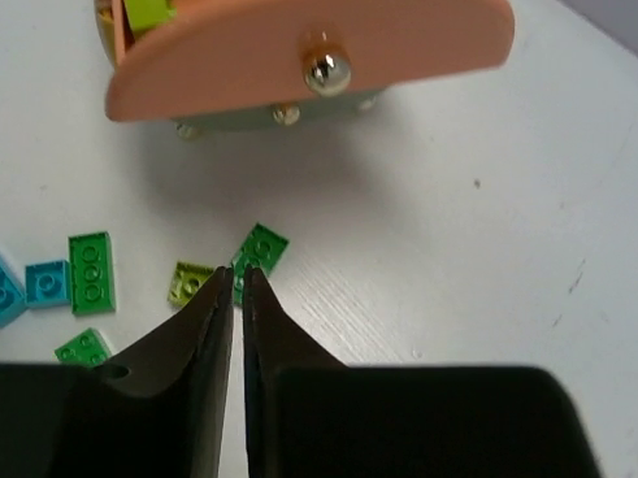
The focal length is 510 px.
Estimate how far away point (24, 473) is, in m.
0.030
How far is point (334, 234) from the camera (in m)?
0.424
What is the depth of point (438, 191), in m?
0.437
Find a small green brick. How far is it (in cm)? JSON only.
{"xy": [189, 274], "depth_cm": 40.4}
